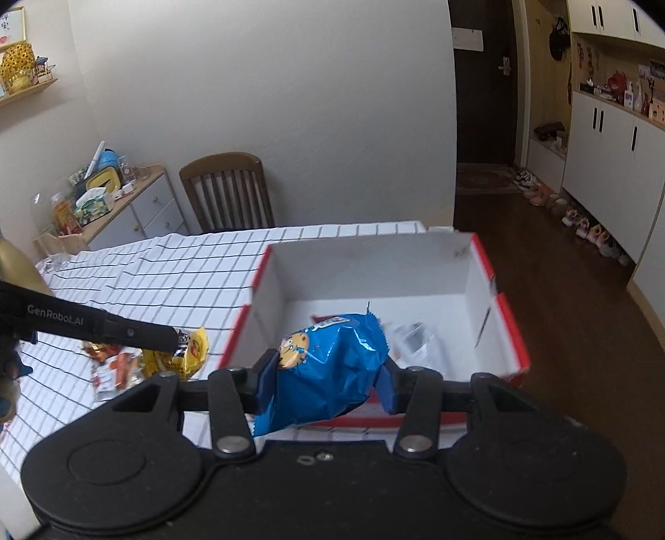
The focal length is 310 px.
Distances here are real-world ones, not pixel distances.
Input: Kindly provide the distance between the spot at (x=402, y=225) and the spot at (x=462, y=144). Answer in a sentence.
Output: That's roughly 2.49m.
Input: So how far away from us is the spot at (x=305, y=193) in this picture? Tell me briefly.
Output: About 1.31m.
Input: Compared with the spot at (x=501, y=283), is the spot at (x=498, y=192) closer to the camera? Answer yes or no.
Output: No.
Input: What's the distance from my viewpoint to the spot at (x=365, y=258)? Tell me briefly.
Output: About 0.41m.
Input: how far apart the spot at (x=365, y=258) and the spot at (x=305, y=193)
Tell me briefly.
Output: Best guess: 0.97m.
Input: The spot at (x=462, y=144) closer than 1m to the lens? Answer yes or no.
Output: No.
